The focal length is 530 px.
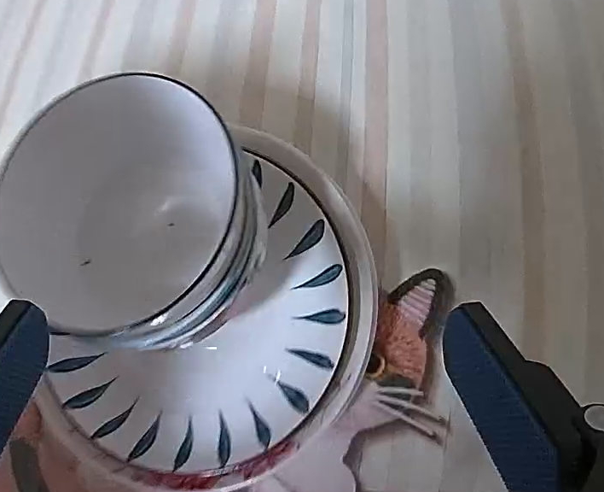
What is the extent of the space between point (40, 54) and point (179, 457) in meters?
0.347

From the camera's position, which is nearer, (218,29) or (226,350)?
(226,350)

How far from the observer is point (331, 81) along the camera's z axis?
33.3 centimetres

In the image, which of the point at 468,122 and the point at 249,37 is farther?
the point at 249,37

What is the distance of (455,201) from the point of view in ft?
0.986

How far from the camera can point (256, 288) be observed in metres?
0.283

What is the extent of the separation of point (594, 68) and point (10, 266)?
360mm

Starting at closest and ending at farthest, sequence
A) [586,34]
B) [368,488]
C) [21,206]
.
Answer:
[21,206] < [368,488] < [586,34]

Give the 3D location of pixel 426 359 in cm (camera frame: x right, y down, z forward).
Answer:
(7.0, 6.4, 28.4)

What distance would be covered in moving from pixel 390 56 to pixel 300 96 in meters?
0.066

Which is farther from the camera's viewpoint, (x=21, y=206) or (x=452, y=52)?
(x=452, y=52)

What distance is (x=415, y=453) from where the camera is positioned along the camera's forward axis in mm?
274

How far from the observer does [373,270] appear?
0.866ft

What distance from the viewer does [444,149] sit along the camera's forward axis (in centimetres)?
30.9

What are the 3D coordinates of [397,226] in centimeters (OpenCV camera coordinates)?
(5.5, -1.0, 30.3)

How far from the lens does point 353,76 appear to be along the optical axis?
330mm

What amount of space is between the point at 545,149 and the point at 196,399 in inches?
9.82

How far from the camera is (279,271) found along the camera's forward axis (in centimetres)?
28.3

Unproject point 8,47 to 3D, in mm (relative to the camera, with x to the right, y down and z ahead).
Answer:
(-270, -177, 407)

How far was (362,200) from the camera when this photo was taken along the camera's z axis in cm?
31.1

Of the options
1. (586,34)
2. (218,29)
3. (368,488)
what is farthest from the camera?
(218,29)

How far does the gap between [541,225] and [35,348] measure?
0.273 metres

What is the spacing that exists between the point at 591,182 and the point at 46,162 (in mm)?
302
